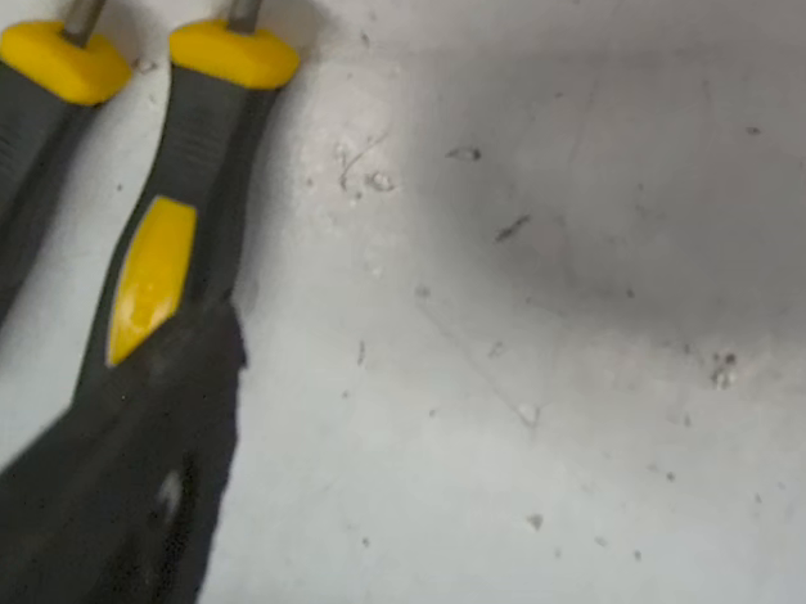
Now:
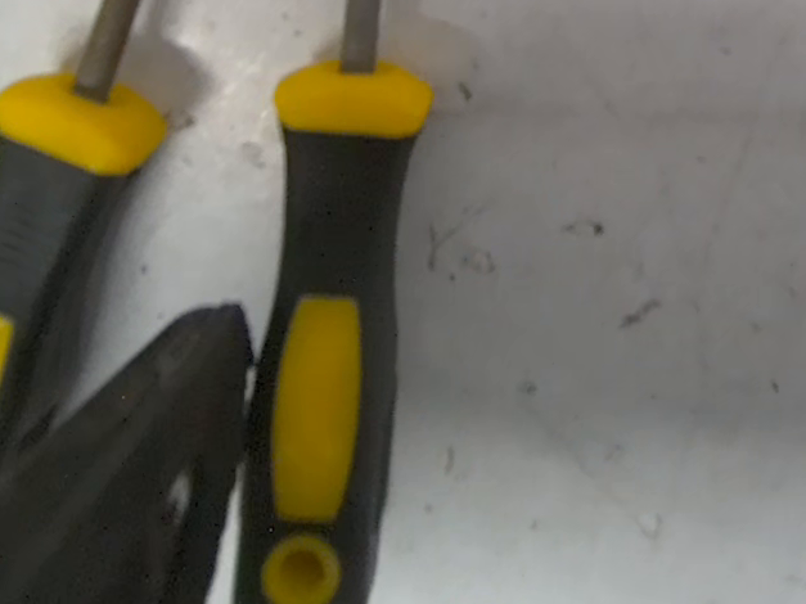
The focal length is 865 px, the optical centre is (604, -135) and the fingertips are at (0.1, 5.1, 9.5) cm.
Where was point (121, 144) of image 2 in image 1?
[90, 81]
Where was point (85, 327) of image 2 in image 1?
[48, 223]
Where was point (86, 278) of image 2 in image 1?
[52, 184]
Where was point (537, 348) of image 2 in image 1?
[430, 257]
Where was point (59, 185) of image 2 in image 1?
[41, 107]
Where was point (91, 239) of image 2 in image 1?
[60, 154]
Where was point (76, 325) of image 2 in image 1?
[42, 220]
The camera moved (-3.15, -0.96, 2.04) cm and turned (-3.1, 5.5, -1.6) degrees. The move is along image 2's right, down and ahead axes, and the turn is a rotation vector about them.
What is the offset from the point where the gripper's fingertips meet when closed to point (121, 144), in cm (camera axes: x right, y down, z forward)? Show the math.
In image 1: (90, 81)
Lens distortion: small
With the camera's turn undone = (90, 81) rotated by (3.1, -5.5, 1.6) degrees = (-28, 28)
Parallax in x = -28 - 121 = -149 px
Pixels from centre = -28 - 604 = -632 px
Depth = (focal length · move right - pixels from centre · move ahead) / parallax = (865 · (-3.15) - (-632) · 2.04) / (-149) = (-2724.75 - (-1289.28)) / (-149) = -1435.47 / (-149) = 9.6 cm
Right of the camera ≈ -5.4 cm
Down from the camera ≈ 2.9 cm
From the fingertips = (right, down, depth) - fingertips = (-5.4, 2.9, 9.6) - (0.1, 5.1, 9.5) = (-5.5, -2.2, 0.1) cm
If I closed now, would that point be between the fingertips? no
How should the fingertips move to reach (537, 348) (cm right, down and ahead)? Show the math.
In image 1: (430, 257)
Lens distortion: small
With the camera's turn undone = (430, 257) rotated by (3.1, -5.5, 1.6) degrees = (336, 205)
Parallax in x = 336 - 537 = -201 px
Pixels from centre = 336 - 604 = -268 px
Depth = (focal length · move right - pixels from centre · move ahead) / parallax = (865 · (-3.15) - (-268) · 2.04) / (-201) = (-2724.75 - (-546.72)) / (-201) = -2178.03 / (-201) = 10.8 cm
Right of the camera ≈ -0.8 cm
Down from the camera ≈ 5.6 cm
From the fingertips = (right, down, depth) - fingertips = (-0.8, 5.6, 10.8) - (0.1, 5.1, 9.5) = (-0.9, 0.5, 1.3) cm
If I closed now, would that point be between the fingertips? maybe
